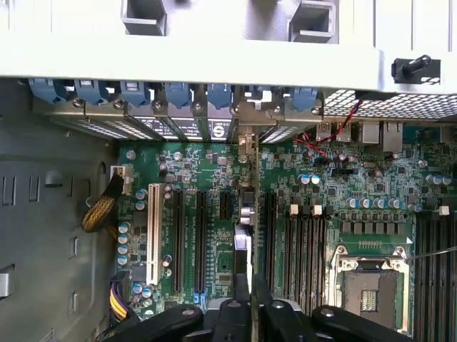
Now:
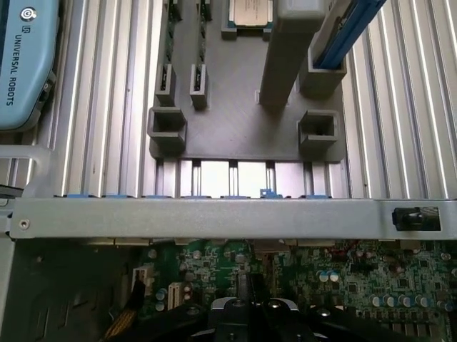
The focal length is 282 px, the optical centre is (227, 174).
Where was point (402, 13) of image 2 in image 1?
out of view
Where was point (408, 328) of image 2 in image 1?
[378, 226]
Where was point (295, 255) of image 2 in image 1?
[279, 159]
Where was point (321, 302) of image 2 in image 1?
[301, 204]
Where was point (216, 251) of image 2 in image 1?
[198, 153]
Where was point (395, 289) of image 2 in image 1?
[371, 193]
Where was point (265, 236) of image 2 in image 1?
[253, 82]
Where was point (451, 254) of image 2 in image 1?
[428, 161]
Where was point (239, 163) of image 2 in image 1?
hidden
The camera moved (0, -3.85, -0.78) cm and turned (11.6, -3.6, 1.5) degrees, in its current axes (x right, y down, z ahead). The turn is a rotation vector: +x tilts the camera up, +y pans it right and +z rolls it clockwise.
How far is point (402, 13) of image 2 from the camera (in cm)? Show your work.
In image 1: out of view, so can't triangulate
Depth by eye ≈ 33.9 cm
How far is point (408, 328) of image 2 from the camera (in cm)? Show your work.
In image 1: (378, 226)
Lens distortion: small
Corrected for the turn = (378, 226) rotated by (-11.6, 3.6, -1.5) degrees = (414, 287)
Shift in y = 287 - 328 = -41 px
Pixels from centre = 287 - 174 = 113 px
Depth = (focal length · move down - pixels from centre · move ahead) / shift = (282 · (-3.85) - 113 · (-0.78)) / (-41) = (-1085.7 - (-88.14)) / (-41) = -997.56 / (-41) = 24.3 cm
